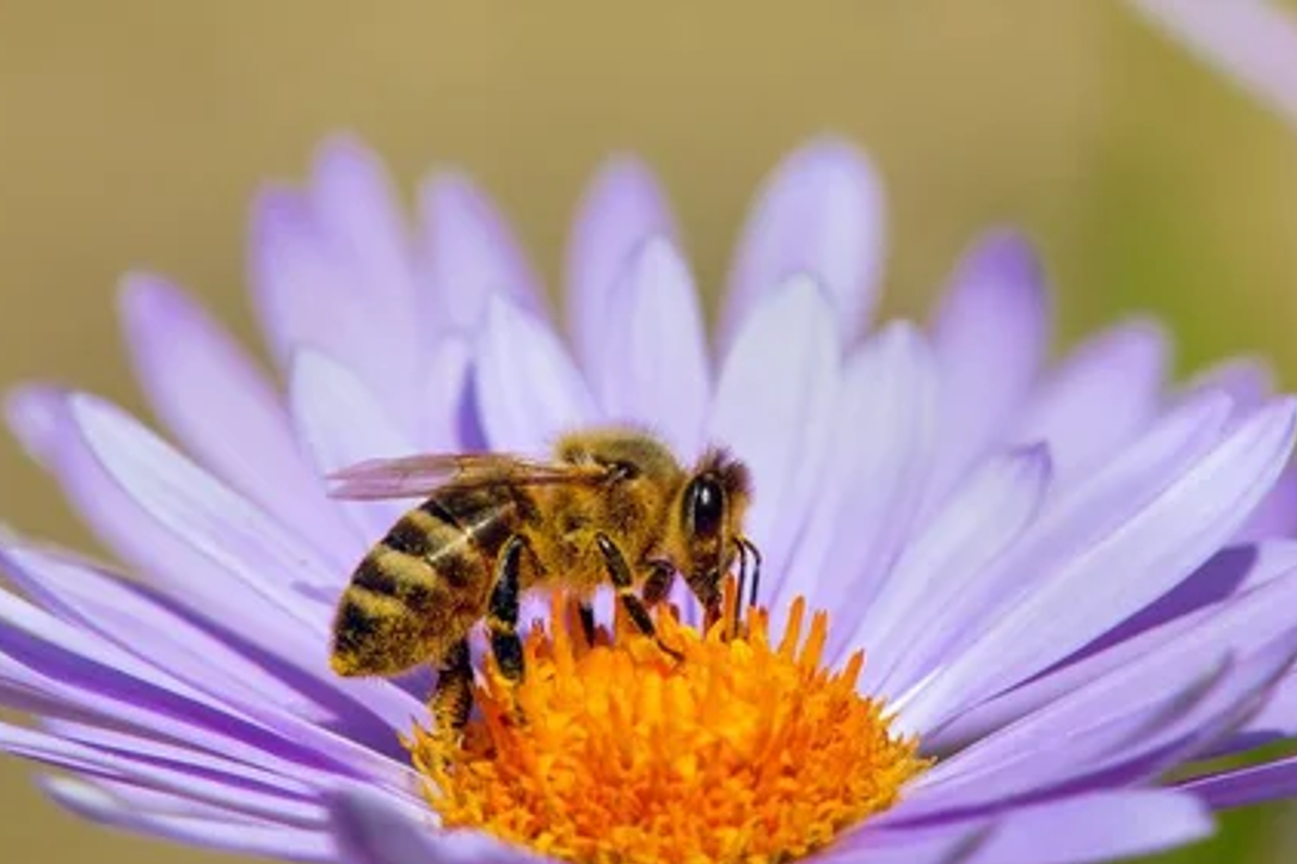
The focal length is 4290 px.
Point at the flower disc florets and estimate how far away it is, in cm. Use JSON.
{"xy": [671, 754], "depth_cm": 13.4}
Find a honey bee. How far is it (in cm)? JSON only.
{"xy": [533, 548], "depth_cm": 14.5}
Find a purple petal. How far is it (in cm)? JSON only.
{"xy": [66, 699], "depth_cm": 11.7}
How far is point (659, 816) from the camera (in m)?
0.131
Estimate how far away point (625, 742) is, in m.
0.135
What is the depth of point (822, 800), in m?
0.133
